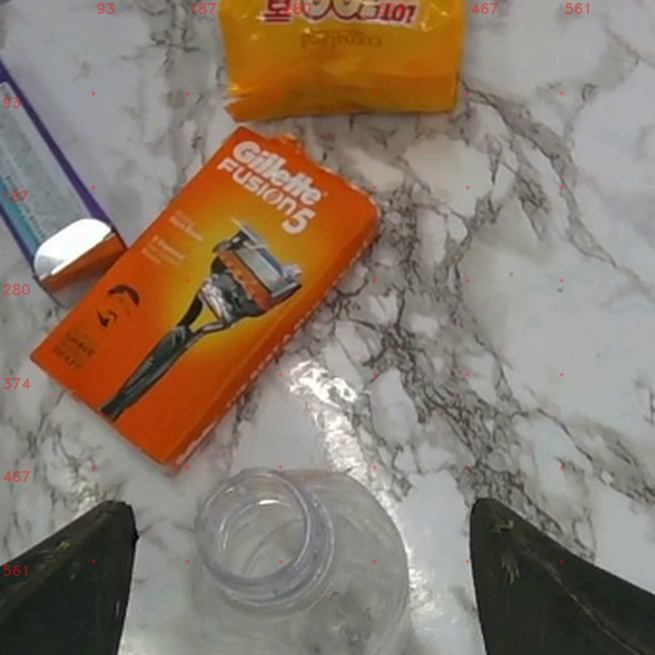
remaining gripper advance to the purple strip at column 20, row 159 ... 30 cm
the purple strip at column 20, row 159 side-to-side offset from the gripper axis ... left 16 cm
